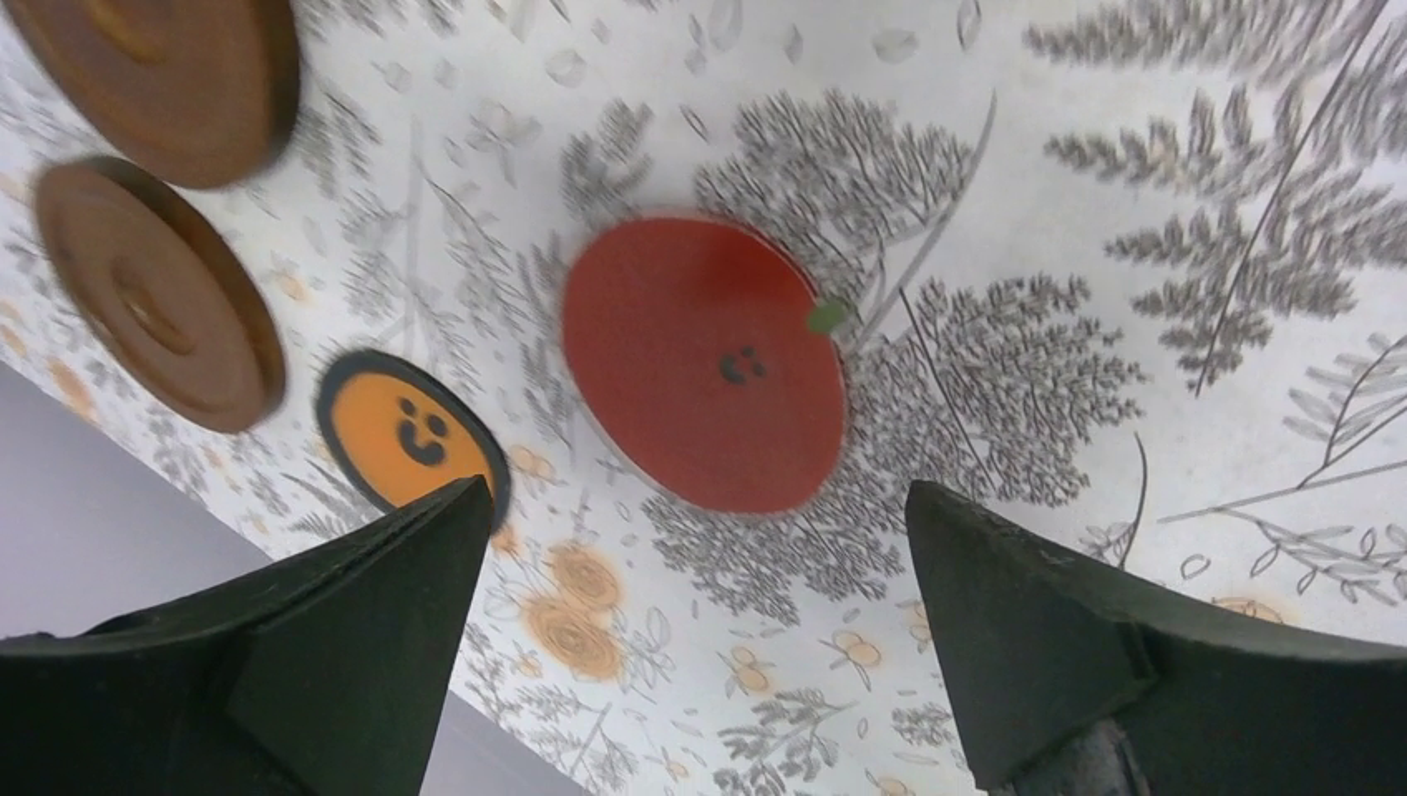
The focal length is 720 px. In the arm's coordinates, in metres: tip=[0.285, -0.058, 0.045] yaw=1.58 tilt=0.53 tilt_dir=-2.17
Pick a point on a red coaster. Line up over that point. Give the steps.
Red coaster: at (705, 372)
Going straight down, the gripper lands at: (759, 412)
Gap right in the picture ≈ -0.015 m
Gap up in the picture ≈ 0.008 m
Picture right, in the arm's axes = (cos(yaw), sin(yaw)) = (cos(1.58), sin(1.58)) = (-0.009, 1.000)
Picture up, in the arm's axes = (-sin(yaw), cos(yaw)) = (-1.000, -0.009)
Move = gap right × picture right + gap up × picture up = -0.015 × (-0.009, 1.000) + 0.008 × (-1.000, -0.009) = (-0.008, -0.015) m
Goal = tip + move = (0.285, -0.058) + (-0.008, -0.015) = (0.277, -0.073) m
Distance to move = √((-0.008)² + (-0.015)²) = 0.017 m
Lined up to begin with (within 0.02 m)? 0.017 < 0.02, so yes
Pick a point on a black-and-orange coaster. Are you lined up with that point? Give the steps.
Black-and-orange coaster: at (407, 438)
Going straight down, the gripper lands at: (759, 412)
Gap right in the picture ≈ -0.130 m
Gap up in the picture ≈ -0.050 m
Picture right, in the arm's axes = (cos(yaw), sin(yaw)) = (cos(1.58), sin(1.58)) = (-0.009, 1.000)
Picture up, in the arm's axes = (-sin(yaw), cos(yaw)) = (-1.000, -0.009)
Move = gap right × picture right + gap up × picture up = -0.130 × (-0.009, 1.000) + (-0.050) × (-1.000, -0.009) = (0.051, -0.130) m
Goal = tip + move = (0.285, -0.058) + (0.051, -0.130) = (0.336, -0.188) m
Distance to move = √(0.051² + (-0.130)²) = 0.140 m
Lined up (within 0.02 m)? 0.140 ≥ 0.02, so no
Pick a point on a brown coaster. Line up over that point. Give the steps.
Brown coaster: at (158, 286)
Going straight down, the gripper lands at: (759, 412)
Gap right in the picture ≈ -0.237 m
Gap up in the picture ≈ -0.010 m (as if seen from straight overhead; perspective puts the point's pixel above the landing spot)
Picture right, in the arm's axes = (cos(yaw), sin(yaw)) = (cos(1.58), sin(1.58)) = (-0.009, 1.000)
Picture up, in the arm's axes = (-sin(yaw), cos(yaw)) = (-1.000, -0.009)
Move = gap right × picture right + gap up × picture up = -0.237 × (-0.009, 1.000) + (-0.010) × (-1.000, -0.009) = (0.012, -0.237) m
Goal = tip + move = (0.285, -0.058) + (0.012, -0.237) = (0.297, -0.295) m
Distance to move = √(0.012² + (-0.237)²) = 0.237 m
Lined up to begin with (within 0.02 m)? 0.237 ≥ 0.02, so no
